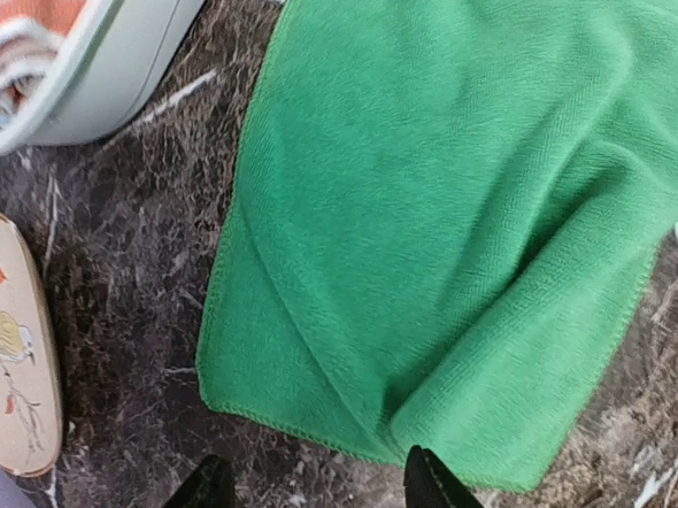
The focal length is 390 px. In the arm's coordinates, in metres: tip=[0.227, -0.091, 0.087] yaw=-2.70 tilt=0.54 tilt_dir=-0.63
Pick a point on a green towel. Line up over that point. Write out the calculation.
Green towel: at (462, 185)
Where the gripper would land: (362, 400)
Offset right in the picture ≈ 0.042 m
Offset up in the picture ≈ 0.086 m
Picture right, in the arm's axes = (cos(yaw), sin(yaw)) = (cos(-2.70), sin(-2.70)) = (-0.904, -0.427)
Picture up, in the arm's axes = (-sin(yaw), cos(yaw)) = (0.427, -0.904)
Move = offset right × picture right + offset up × picture up = 0.042 × (-0.904, -0.427) + 0.086 × (0.427, -0.904) = (-0.001, -0.096) m
New position = tip + move = (0.227, -0.091) + (-0.001, -0.096) = (0.226, -0.187) m
Length of the move = √((-0.001)² + (-0.096)²) = 0.096 m
Lined up before the move (within 0.02 m)? 0.096 ≥ 0.02, so no
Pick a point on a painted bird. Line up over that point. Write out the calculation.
Painted bird: at (10, 340)
Where the gripper would land: (362, 400)
Offset right in the picture ≈ -0.245 m
Offset up in the picture ≈ 0.008 m
Picture right, in the arm's axes = (cos(yaw), sin(yaw)) = (cos(-2.70), sin(-2.70)) = (-0.904, -0.427)
Picture up, in the arm's axes = (-sin(yaw), cos(yaw)) = (0.427, -0.904)
Move = offset right × picture right + offset up × picture up = -0.245 × (-0.904, -0.427) + 0.008 × (0.427, -0.904) = (0.225, 0.097) m
New position = tip + move = (0.227, -0.091) + (0.225, 0.097) = (0.452, 0.006) m
Length of the move = √(0.225² + 0.097²) = 0.245 m
Lined up before the move (within 0.02 m)? 0.245 ≥ 0.02, so no
